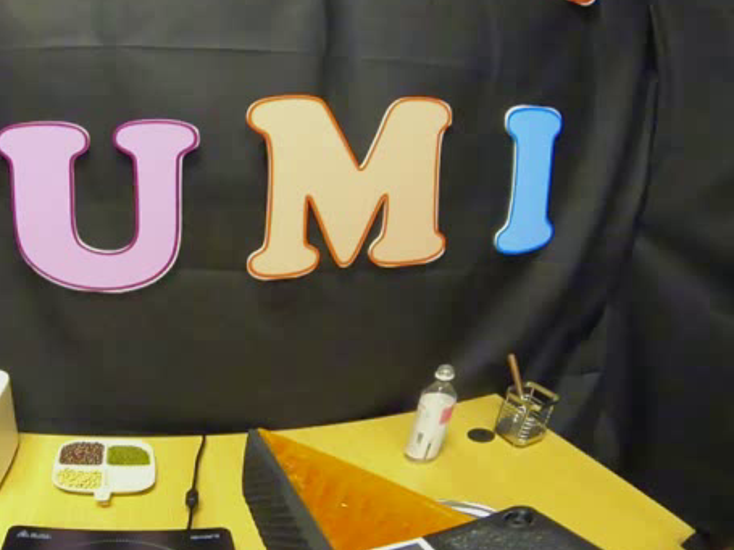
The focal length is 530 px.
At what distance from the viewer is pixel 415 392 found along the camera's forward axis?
0.955 meters

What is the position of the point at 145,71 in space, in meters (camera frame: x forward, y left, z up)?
(0.624, 0.293, 0.329)

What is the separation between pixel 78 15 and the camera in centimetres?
56.6

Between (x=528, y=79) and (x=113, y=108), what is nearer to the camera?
(x=113, y=108)

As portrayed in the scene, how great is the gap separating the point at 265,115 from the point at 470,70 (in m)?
0.405

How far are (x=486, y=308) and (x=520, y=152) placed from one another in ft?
1.051

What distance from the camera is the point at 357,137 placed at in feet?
2.549

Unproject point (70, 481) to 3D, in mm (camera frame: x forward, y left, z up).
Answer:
(586, 372, -348)

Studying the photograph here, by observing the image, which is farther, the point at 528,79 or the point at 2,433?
the point at 528,79

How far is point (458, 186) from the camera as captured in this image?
88.1cm

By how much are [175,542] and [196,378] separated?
33.3 centimetres

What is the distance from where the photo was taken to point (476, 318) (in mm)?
968

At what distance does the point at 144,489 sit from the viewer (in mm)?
616

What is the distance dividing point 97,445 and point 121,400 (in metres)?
0.094

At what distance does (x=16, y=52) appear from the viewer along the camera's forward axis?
54.4cm

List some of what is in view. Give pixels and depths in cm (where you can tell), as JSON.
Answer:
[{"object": "clear glass", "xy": [526, 413]}, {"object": "divided dish", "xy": [104, 463], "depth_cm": 64.7}, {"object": "black cord", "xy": [192, 492]}, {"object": "small bottle", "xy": [433, 415], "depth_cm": 79.0}]

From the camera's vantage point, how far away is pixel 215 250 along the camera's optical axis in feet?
2.384

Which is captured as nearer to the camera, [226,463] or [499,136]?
[226,463]
